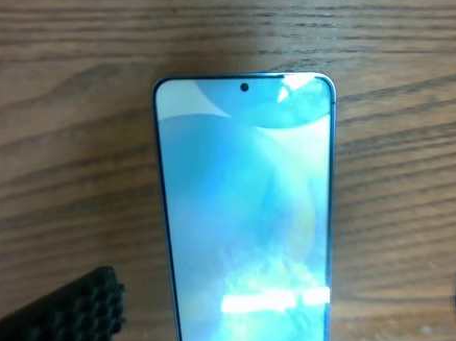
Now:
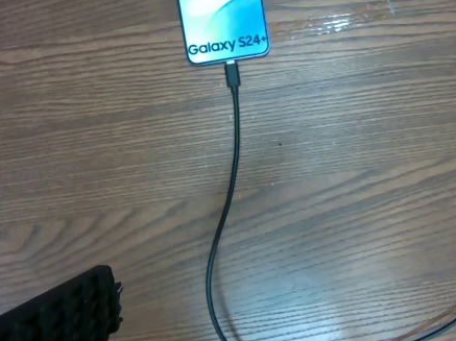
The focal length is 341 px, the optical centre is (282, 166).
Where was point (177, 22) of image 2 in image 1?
[169, 313]
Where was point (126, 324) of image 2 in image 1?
out of view
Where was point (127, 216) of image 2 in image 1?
out of view
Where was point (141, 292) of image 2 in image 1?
out of view
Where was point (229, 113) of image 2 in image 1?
out of view
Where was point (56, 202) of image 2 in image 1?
out of view
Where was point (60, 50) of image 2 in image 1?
out of view
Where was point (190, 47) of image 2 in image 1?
out of view
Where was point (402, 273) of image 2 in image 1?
out of view
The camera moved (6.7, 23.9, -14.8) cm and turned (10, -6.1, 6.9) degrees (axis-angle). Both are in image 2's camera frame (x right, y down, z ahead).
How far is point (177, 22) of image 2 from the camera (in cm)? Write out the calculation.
Match in image 1: (169, 313)
Lens distortion: small
Without the rotation = (169, 313) rotated by (-10, 6.1, -6.9) degrees = (222, 396)
Disparity in y = 396 - 22 = 374 px
Pixels from centre = 396 - 166 = 230 px
Depth = (focal length × move down - pixels from centre × move ahead) / disparity = (341 × 23.9 - 230 × (-14.8)) / 374 = (8149.9 - (-3404)) / 374 = 11553.9 / 374 = 30.9 cm
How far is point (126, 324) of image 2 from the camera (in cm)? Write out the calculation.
Match in image 1: out of view, so can't triangulate
Depth by eye ≈ 32.6 cm
